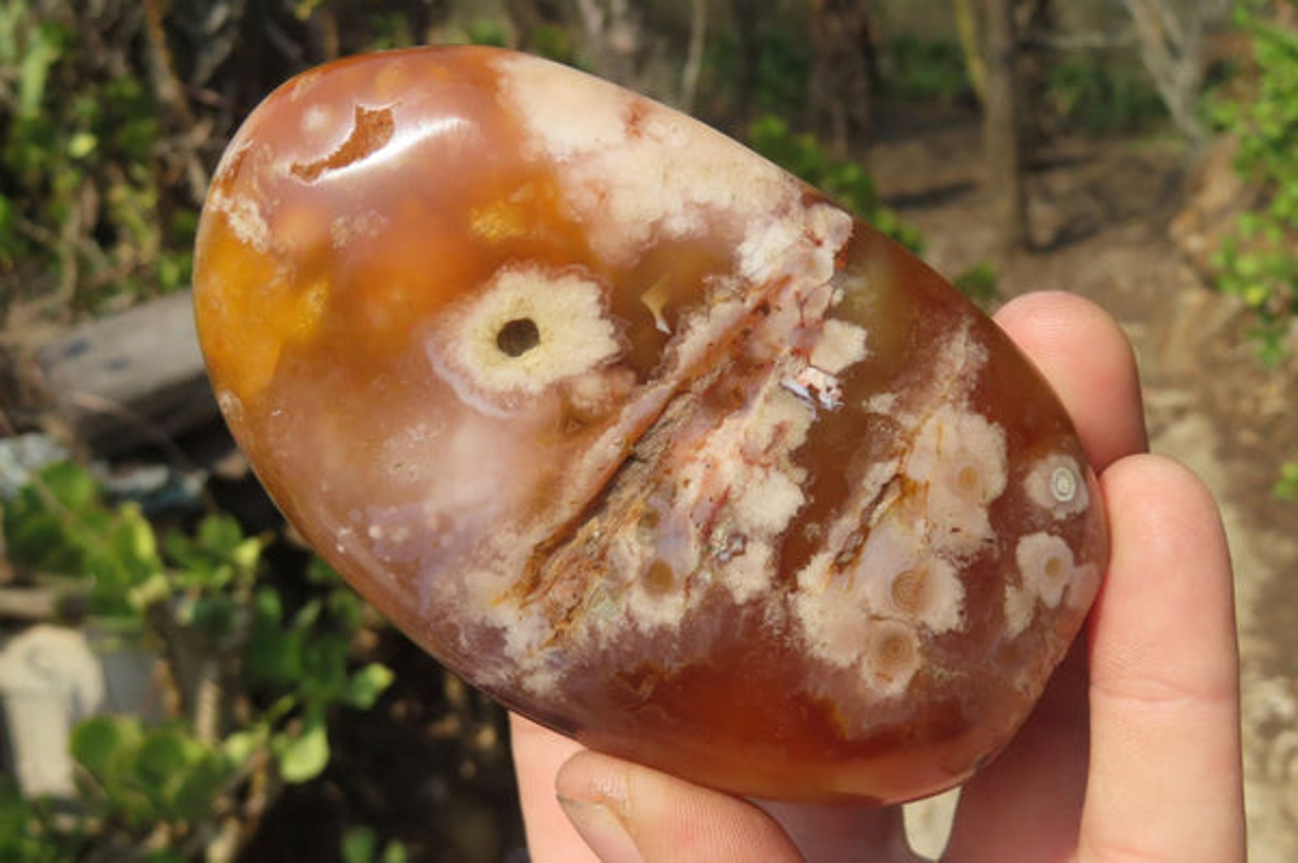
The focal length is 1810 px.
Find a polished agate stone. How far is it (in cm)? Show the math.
Pixel: (643, 425)
Edge pixels: (221, 165), (1045, 678)
Size in the image = sqrt((1045 - 221)^2 + (678 - 165)^2) = 971 px
Actual size ≈ 11.5 cm
Distance from the camera = focal length * actual size / size in the image = 1810 * 11.5 / 971 = 21.4 cm
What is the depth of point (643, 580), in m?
0.214
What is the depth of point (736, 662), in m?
0.214
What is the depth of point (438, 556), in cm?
21.4
